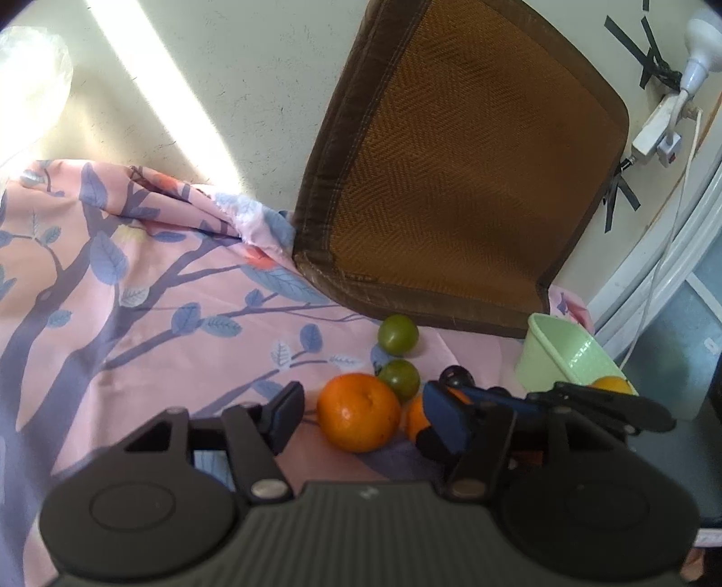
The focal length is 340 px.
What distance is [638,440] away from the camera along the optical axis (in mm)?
129

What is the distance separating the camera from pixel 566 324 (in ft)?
1.163

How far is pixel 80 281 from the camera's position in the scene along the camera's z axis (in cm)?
14.4

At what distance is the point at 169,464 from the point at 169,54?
0.269 metres

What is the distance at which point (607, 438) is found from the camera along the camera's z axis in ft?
0.224

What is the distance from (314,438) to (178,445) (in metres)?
0.093

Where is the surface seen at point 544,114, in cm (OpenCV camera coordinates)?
(18.1, -20.2, 26.8)

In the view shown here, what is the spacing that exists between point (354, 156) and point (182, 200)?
0.147m

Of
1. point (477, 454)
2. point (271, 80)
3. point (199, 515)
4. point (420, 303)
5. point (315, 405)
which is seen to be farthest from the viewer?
point (420, 303)

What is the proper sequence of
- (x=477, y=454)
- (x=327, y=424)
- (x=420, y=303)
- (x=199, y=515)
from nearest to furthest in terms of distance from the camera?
(x=199, y=515)
(x=477, y=454)
(x=327, y=424)
(x=420, y=303)

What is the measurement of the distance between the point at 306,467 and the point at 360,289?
0.164 m

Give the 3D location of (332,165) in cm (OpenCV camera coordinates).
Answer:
(-3.0, -12.4, 26.8)

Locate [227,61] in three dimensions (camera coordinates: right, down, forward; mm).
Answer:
(-106, -188, 185)

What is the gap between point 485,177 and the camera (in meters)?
0.309

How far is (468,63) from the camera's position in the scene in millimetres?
221

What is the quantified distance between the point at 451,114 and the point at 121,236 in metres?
0.283

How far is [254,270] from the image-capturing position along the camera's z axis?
0.800 ft

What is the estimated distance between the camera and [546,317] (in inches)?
12.62

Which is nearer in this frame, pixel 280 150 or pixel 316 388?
pixel 316 388

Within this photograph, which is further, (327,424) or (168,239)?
(168,239)

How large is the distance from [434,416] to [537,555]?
84mm

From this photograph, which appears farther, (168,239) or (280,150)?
(280,150)

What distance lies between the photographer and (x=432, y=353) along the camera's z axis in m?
0.262
